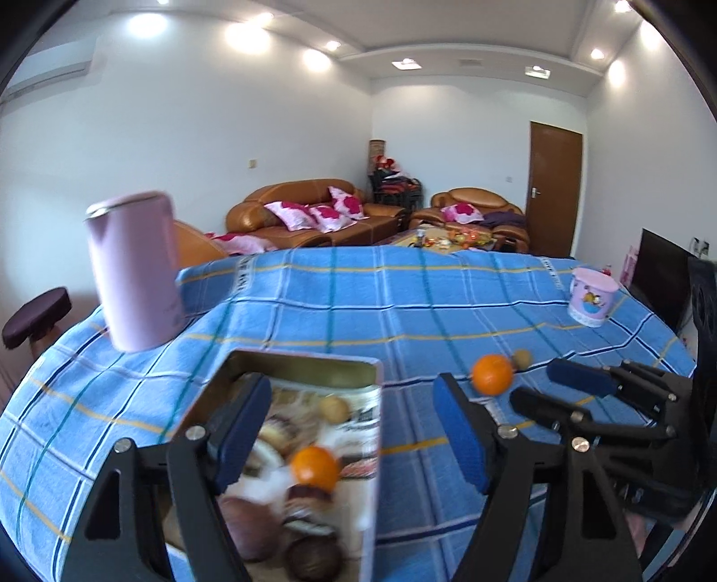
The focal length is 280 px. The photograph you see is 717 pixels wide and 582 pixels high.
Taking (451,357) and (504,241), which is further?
(504,241)

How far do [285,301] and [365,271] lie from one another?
140mm

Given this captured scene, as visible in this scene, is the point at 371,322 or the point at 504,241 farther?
the point at 504,241

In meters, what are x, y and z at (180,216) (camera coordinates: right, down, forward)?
(-1.431, -0.758, 1.894)

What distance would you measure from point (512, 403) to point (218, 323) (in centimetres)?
35.9

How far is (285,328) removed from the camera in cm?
36.5

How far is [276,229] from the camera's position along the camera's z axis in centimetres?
218.4

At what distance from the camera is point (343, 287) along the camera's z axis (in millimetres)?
432

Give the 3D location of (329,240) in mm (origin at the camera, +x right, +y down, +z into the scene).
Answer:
(-174, -545, 2219)

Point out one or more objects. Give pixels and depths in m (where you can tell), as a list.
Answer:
- small brownish fruit (521,357): 0.278 m
- pink tub (593,297)
- orange (315,468): 0.162 m
- pink canister (135,273): 0.273 m
- open tin (309,358): 0.247 m
- table (403,305): 0.413 m

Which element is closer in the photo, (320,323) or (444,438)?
(444,438)

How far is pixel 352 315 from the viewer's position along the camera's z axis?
0.39 meters

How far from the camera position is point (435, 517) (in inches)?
5.64

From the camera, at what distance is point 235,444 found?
2.96 inches

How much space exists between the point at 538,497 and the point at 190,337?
1.395 ft

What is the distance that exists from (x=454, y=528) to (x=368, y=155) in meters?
4.72

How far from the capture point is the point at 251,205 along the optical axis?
2.25 meters

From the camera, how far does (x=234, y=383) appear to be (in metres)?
0.26
